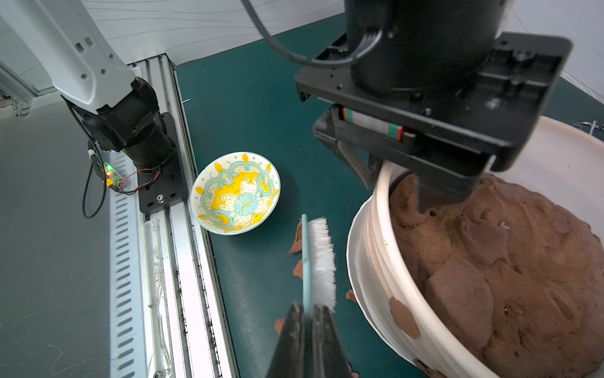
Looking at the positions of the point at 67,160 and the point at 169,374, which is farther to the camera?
the point at 67,160

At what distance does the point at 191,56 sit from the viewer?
61.5 cm

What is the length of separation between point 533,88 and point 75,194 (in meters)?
0.594

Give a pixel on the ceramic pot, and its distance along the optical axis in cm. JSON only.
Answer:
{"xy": [370, 272], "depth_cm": 17.9}

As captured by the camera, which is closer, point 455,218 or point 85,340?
point 455,218

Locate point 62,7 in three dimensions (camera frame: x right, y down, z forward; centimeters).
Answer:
(-22.4, -15.8, 21.5)

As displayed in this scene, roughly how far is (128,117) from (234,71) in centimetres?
32.0

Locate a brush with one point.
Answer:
(318, 258)

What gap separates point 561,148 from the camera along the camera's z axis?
223 millimetres

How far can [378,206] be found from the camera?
0.157 metres

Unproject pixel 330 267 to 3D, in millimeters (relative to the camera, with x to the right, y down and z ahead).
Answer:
(13, 32, 104)

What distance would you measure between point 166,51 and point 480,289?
29.47 inches

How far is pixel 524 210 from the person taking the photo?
214 mm

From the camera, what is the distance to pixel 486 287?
0.579 ft

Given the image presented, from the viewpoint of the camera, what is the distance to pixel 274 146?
441 millimetres

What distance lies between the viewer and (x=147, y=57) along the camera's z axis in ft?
1.925

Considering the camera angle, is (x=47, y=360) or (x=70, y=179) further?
(x=70, y=179)

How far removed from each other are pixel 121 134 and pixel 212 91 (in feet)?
0.848

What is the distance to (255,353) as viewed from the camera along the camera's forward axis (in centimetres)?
28.3
